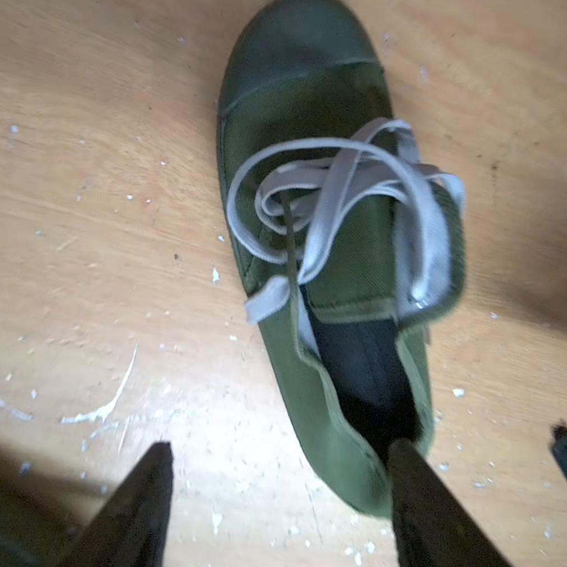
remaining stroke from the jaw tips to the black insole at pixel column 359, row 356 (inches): 3
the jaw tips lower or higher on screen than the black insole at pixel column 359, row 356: lower
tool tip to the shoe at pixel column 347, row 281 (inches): 4
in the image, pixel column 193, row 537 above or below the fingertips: below
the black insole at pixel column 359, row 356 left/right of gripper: right
